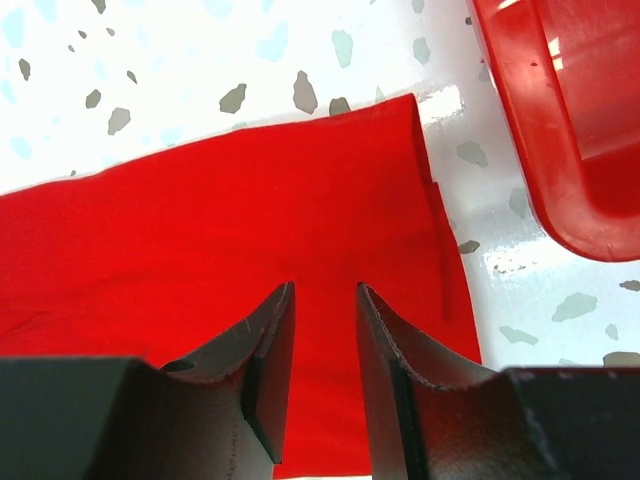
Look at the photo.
### Operator question: is the red cloth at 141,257 to the gripper's left in this view? Return a boolean.
true

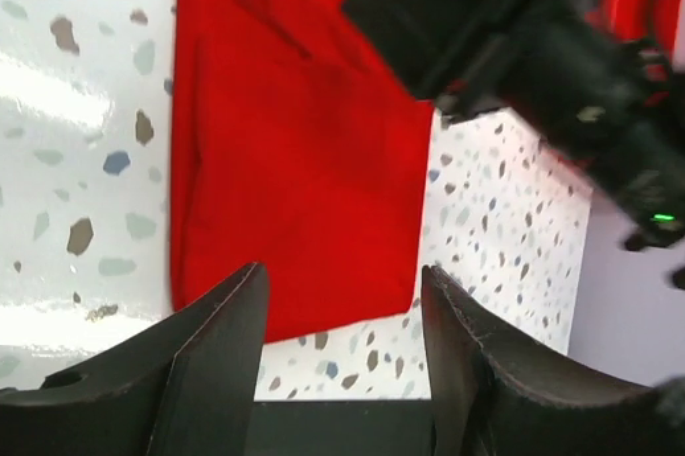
### Operator question: is the red cloth at 299,142 to the gripper's left in this view? Return a boolean.
true

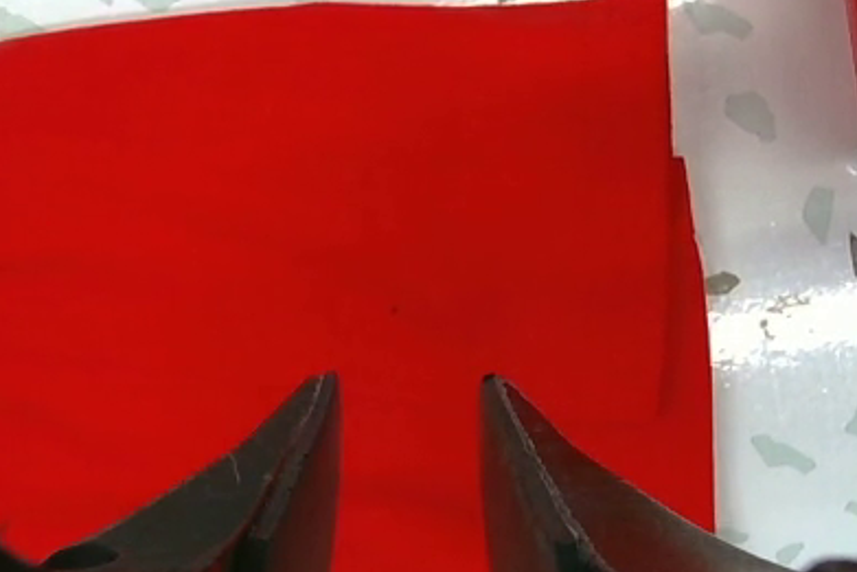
### Operator question: is the red cloth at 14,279 to the gripper's left in this view? Return a boolean.
true

